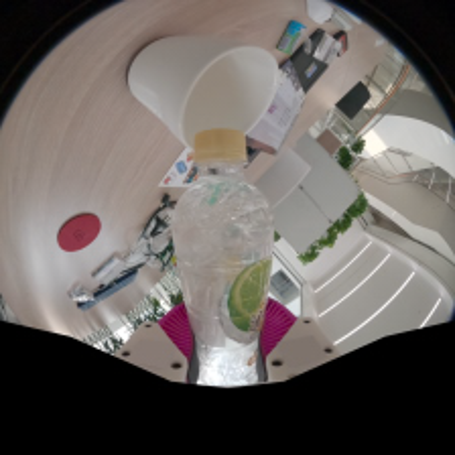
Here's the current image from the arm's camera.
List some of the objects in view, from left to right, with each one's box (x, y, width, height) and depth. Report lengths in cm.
- green plant: [130, 317, 16, 14], 205.5 cm
- green plant: [299, 244, 20, 20], 287.1 cm
- green plant: [319, 225, 18, 25], 271.3 cm
- green plant: [337, 146, 16, 23], 242.0 cm
- green plant: [337, 213, 14, 21], 257.5 cm
- green plant: [347, 193, 21, 24], 239.4 cm
- green plant: [351, 138, 15, 16], 221.3 cm

